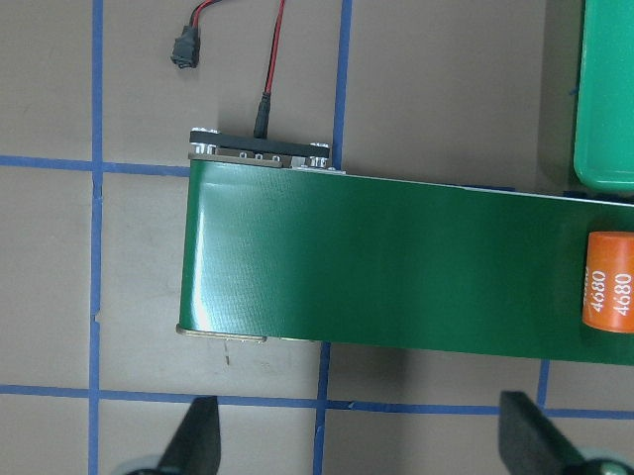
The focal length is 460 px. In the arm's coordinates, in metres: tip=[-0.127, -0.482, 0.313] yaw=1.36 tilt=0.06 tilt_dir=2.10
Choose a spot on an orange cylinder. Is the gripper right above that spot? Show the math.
Orange cylinder: pixel (608, 312)
Where the gripper would land: (323, 285)
Gap right in the picture ~ 0.242 m
Gap up in the picture ~ -0.027 m
Picture right, in the arm's axes = (cos(yaw), sin(yaw)) = (cos(1.36), sin(1.36)) = (0.209, 0.978)
Picture up, in the arm's axes = (-sin(yaw), cos(yaw)) = (-0.978, 0.209)
Move = gap right * picture right + gap up * picture up = 0.242 * (0.209, 0.978) + (-0.027) * (-0.978, 0.209) = (0.077, 0.231) m
Goal = tip + move = (-0.127, -0.482) + (0.077, 0.231) = (-0.050, -0.251) m
Length of the move = sqrt(0.077**2 + 0.231**2) = 0.243 m
Lined up (within 0.02 m)? 0.243 >= 0.02, so no
